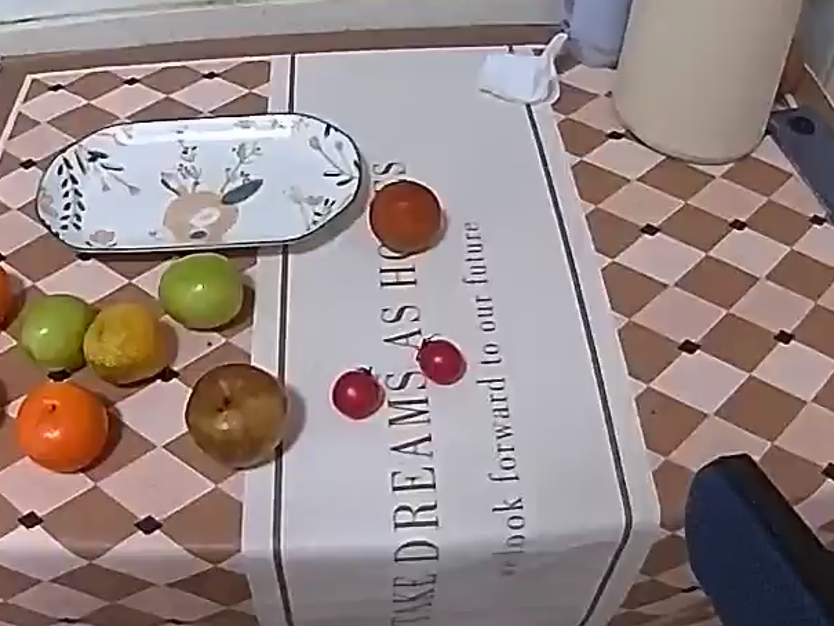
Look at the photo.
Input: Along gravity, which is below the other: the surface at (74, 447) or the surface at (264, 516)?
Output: the surface at (264, 516)
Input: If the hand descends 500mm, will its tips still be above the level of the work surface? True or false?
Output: false
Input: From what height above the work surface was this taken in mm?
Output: 507mm
